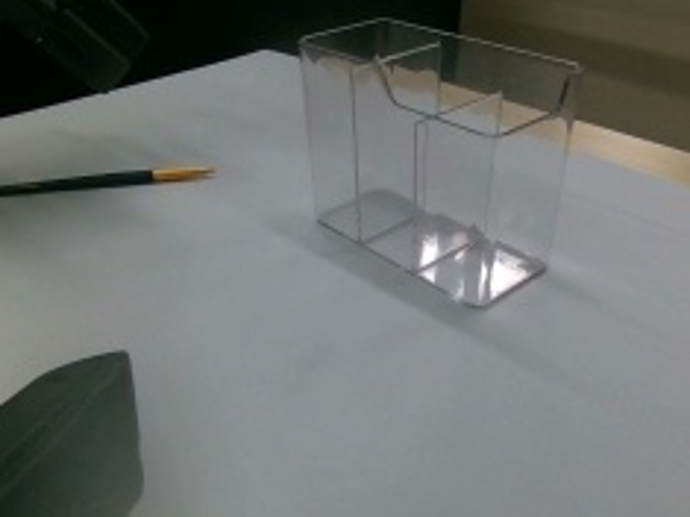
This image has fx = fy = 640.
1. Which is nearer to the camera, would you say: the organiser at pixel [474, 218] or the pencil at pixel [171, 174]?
the organiser
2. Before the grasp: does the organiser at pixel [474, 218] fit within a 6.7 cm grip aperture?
nope
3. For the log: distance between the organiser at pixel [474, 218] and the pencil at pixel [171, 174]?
23.3 cm
